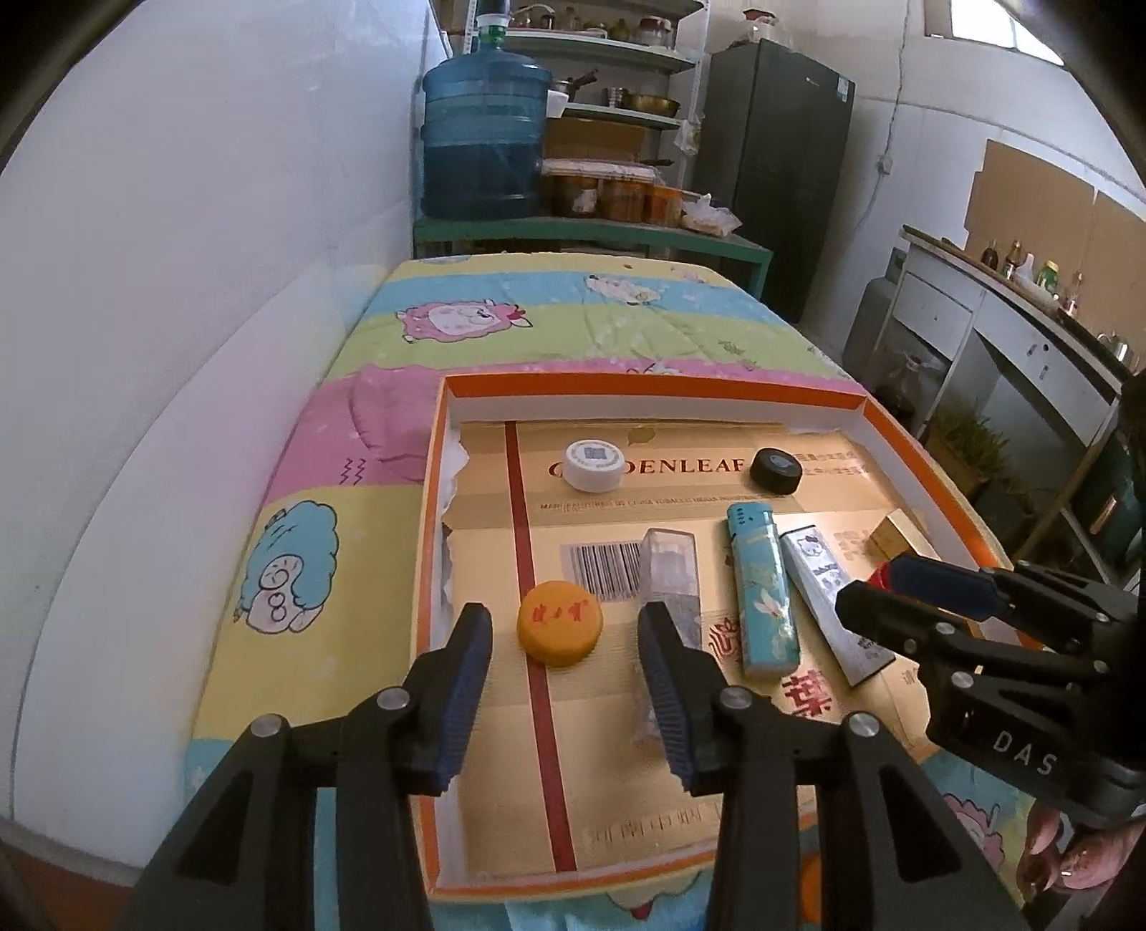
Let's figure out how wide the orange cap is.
~2.9 centimeters

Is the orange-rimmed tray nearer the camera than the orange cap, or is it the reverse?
The orange cap

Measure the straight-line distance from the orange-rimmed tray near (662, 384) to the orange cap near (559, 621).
~15.9 centimeters

